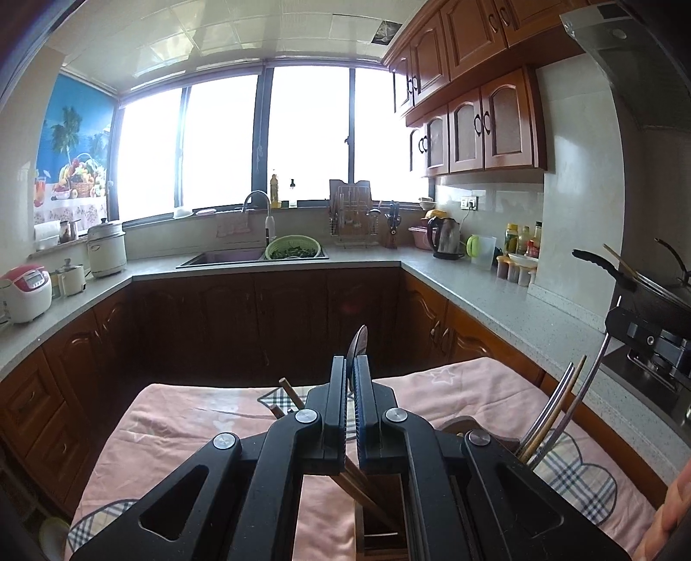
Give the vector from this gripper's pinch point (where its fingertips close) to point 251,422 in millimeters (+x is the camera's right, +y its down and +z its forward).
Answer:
(-154, 167, 241)

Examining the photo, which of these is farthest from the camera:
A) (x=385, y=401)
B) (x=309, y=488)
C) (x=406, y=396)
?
(x=406, y=396)

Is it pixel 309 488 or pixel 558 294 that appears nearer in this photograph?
pixel 309 488

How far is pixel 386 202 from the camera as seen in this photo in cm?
185.6

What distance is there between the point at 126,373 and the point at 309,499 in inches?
55.51

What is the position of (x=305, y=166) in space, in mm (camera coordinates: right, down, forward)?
(-314, -928, 1743)

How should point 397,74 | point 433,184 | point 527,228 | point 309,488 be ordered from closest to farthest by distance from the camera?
point 309,488, point 527,228, point 397,74, point 433,184

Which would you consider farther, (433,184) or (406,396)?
(433,184)

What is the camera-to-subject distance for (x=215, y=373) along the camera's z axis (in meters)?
1.35

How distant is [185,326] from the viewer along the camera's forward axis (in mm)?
1243

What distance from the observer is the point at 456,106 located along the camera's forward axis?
1.07 m

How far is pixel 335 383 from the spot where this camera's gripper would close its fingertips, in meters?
0.03

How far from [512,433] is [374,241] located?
1553 millimetres

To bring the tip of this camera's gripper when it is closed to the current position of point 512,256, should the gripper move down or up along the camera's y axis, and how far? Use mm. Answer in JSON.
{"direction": "up", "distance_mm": 195}

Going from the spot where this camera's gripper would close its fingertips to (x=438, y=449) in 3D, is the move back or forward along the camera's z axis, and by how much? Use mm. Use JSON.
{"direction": "back", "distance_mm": 69}

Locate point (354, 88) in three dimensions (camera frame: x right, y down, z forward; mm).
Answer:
(45, -1563, 1567)

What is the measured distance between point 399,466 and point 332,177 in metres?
1.95

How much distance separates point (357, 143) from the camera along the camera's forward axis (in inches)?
68.79

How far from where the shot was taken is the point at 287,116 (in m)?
1.60

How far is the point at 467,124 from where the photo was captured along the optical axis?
1.04 m

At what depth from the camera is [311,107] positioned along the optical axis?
5.261 ft

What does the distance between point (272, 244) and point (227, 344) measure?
0.63 meters

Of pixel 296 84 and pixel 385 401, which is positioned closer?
pixel 385 401

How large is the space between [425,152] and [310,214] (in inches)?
34.45

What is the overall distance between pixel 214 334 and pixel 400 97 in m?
1.94

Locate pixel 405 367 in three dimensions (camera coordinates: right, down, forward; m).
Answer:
(0.290, 0.372, 1.316)

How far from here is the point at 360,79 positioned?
1564mm
